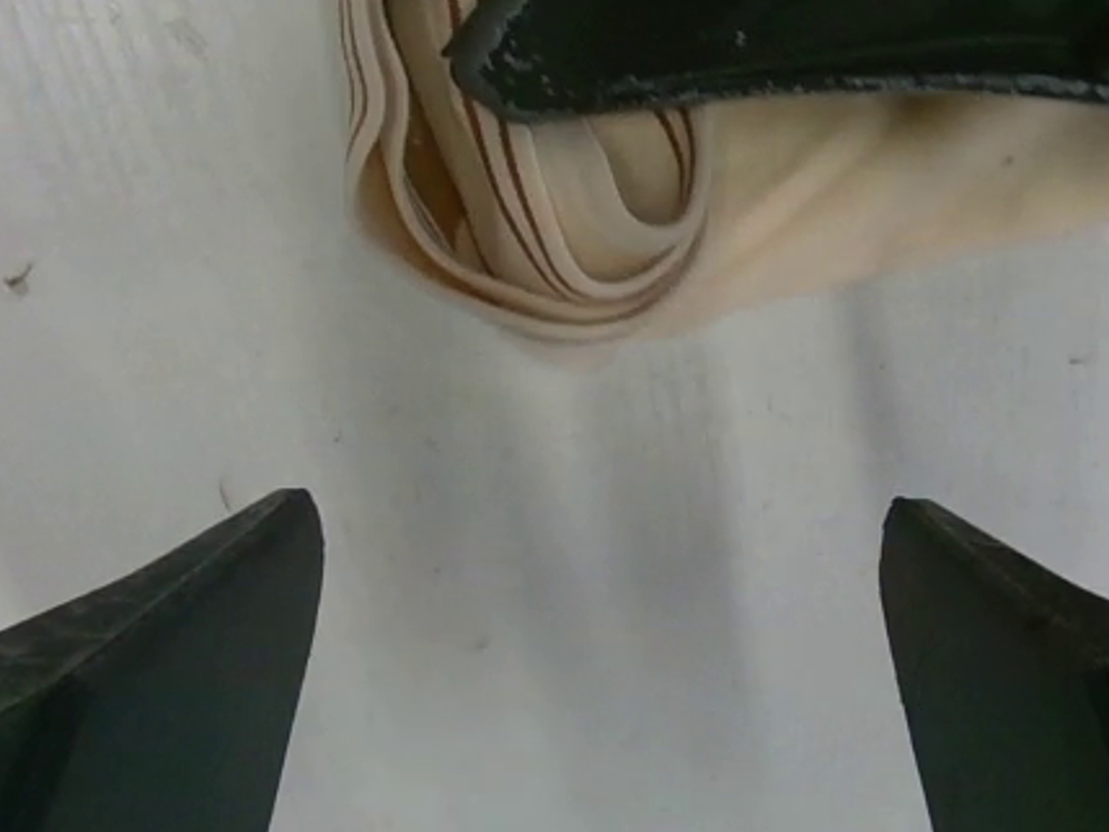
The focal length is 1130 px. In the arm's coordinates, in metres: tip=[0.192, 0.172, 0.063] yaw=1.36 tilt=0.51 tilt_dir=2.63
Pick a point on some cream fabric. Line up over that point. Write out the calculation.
Cream fabric: pixel (608, 226)
Spot straight below the gripper: (547, 359)
Offset right in the picture ≈ 0.006 m
Offset up in the picture ≈ 0.032 m
Picture right, in the arm's axes = (cos(yaw), sin(yaw)) = (cos(1.36), sin(1.36)) = (0.209, 0.978)
Picture up, in the arm's axes = (-sin(yaw), cos(yaw)) = (-0.978, 0.209)
Move = offset right · picture right + offset up · picture up = 0.006 · (0.209, 0.978) + 0.032 · (-0.978, 0.209) = (-0.030, 0.013) m
Target = tip + move = (0.192, 0.172) + (-0.030, 0.013) = (0.162, 0.185) m
Distance to move = √((-0.030)² + 0.013²) = 0.033 m
Already lined up (within 0.02 m)? 0.033 ≥ 0.02, so no
